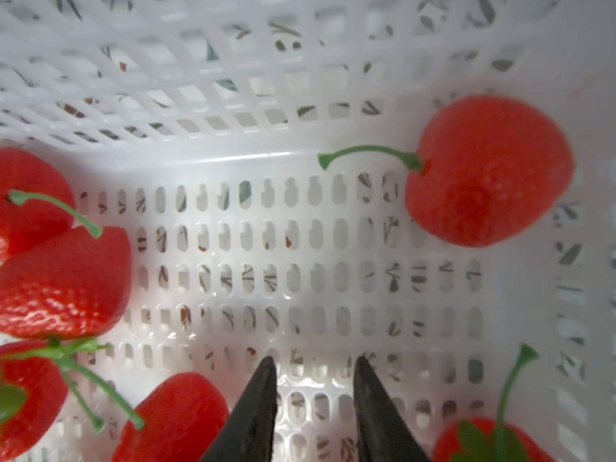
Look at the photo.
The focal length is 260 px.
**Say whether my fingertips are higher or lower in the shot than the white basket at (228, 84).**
The fingertips are lower in the shot.

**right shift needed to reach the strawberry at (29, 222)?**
No.

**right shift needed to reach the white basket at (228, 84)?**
No.

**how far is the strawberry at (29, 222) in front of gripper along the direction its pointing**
About 0.023 m, forward only.

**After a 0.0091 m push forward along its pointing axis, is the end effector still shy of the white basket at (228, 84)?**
Yes.

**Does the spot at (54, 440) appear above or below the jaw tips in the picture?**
The spot at (54, 440) appears below the jaw tips in the picture.

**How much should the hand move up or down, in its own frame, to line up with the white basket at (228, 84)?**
It's 0.087 m up.

